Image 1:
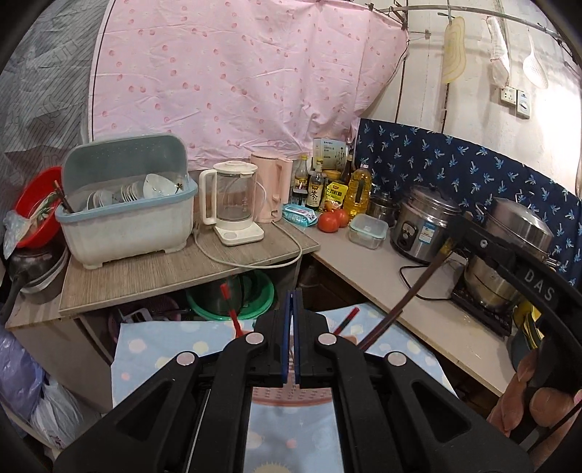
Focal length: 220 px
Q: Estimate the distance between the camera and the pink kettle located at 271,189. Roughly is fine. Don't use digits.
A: seventy-seven centimetres
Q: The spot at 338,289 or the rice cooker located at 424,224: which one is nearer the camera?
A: the rice cooker located at 424,224
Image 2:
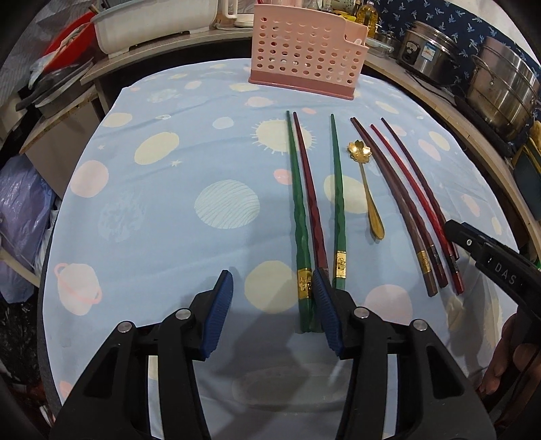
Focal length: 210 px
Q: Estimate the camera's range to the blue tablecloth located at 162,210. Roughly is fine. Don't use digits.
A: fifteen centimetres
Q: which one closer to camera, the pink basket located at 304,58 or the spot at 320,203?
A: the spot at 320,203
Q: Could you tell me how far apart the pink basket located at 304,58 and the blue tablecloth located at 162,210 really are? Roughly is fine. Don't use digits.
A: thirty centimetres
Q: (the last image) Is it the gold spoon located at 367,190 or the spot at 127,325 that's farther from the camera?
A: the gold spoon located at 367,190
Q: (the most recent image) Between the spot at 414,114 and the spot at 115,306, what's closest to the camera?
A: the spot at 115,306
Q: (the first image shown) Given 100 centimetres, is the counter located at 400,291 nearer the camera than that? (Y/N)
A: Y
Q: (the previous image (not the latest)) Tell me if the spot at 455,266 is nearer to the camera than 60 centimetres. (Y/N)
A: N
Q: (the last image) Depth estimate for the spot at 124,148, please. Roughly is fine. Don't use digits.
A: eighteen centimetres
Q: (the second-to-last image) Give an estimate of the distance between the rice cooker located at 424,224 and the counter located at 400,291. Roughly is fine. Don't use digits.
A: twenty-seven centimetres
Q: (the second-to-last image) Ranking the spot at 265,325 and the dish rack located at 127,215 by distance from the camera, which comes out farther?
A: the dish rack located at 127,215
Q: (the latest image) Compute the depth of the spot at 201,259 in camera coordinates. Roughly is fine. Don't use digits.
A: thirteen centimetres
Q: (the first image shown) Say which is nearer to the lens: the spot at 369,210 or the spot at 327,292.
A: the spot at 327,292
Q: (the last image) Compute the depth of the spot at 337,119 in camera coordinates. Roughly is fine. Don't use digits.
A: twenty-five centimetres
